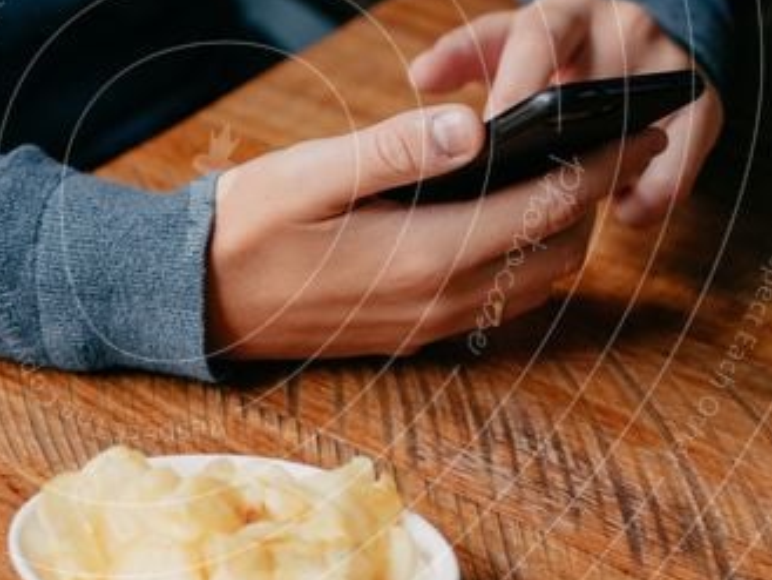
Which has more distance from the camera: the bowl of potato chips at pixel 233,569 or the smartphone at pixel 557,132?
the smartphone
How much distance lies between the smartphone at pixel 557,132 and the bowl of potato chips at pixel 233,569, point to point (millimetres)? No need to be exact.
262 millimeters
